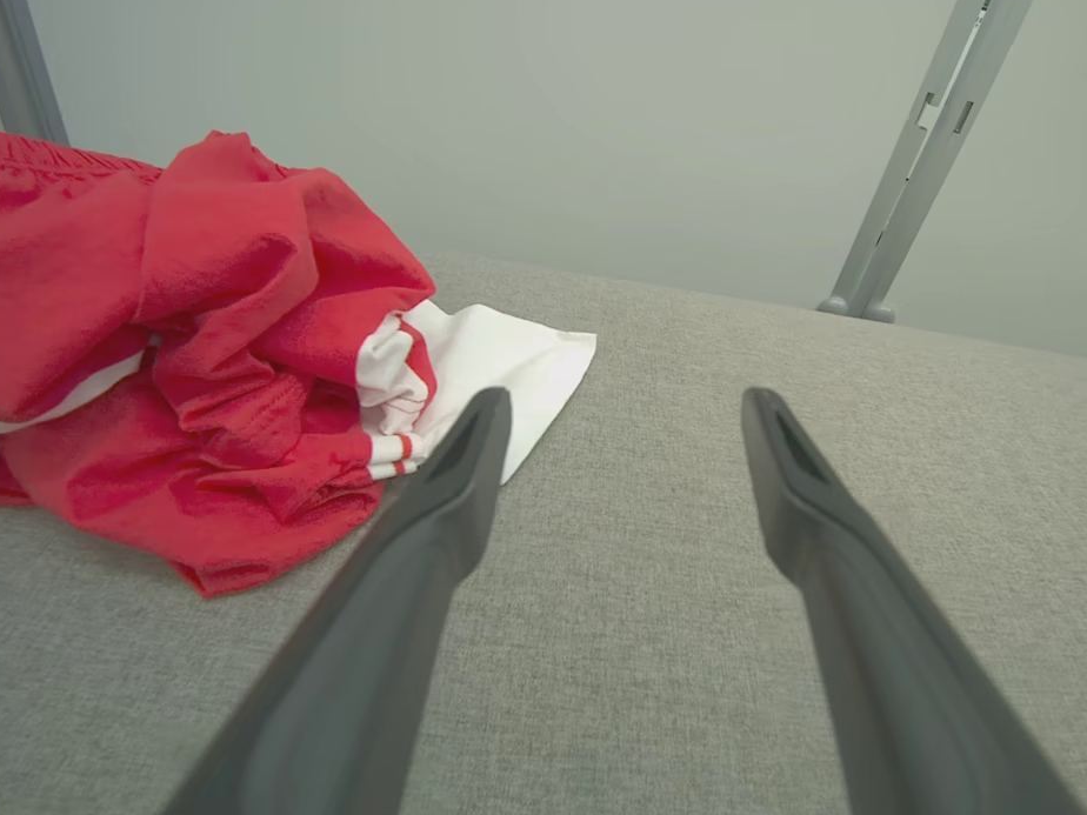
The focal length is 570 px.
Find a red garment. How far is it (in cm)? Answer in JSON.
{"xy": [124, 312], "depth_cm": 16.9}
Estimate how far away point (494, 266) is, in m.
0.417
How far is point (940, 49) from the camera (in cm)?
60.0
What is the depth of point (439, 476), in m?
0.084
